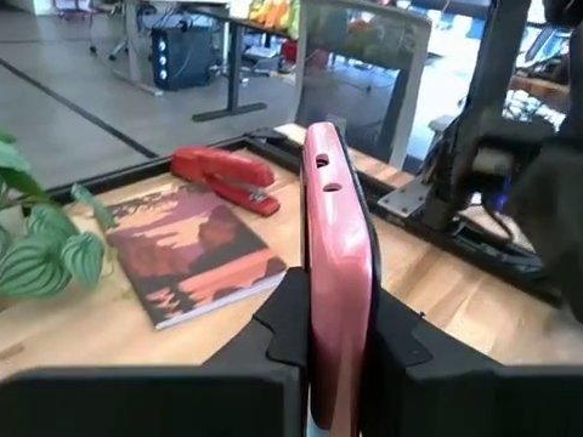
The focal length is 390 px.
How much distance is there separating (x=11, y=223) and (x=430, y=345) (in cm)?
39.6

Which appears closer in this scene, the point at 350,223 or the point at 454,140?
the point at 350,223

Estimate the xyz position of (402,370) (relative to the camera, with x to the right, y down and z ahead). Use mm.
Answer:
(18, 24, 62)

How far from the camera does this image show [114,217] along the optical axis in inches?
19.23

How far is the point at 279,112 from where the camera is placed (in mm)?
3525

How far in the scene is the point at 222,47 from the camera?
147.28 inches

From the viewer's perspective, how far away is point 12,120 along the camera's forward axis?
2.596m

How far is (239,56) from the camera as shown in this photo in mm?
3267

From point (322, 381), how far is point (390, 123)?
4.443 feet

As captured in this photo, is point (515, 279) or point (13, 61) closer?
point (515, 279)

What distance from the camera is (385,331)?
7.1cm

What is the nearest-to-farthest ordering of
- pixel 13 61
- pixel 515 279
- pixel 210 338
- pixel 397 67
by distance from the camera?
pixel 210 338
pixel 515 279
pixel 397 67
pixel 13 61

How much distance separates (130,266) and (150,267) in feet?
0.067

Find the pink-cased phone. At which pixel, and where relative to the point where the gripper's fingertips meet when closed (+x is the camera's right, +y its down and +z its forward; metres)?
[334, 243], offset (-0.002, -0.015, -0.035)

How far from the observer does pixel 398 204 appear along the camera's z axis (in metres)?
0.582

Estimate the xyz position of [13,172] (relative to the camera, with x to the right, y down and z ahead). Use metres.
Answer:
(-0.264, -0.043, 0.370)

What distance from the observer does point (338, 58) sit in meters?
1.393

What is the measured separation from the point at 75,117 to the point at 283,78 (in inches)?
91.20
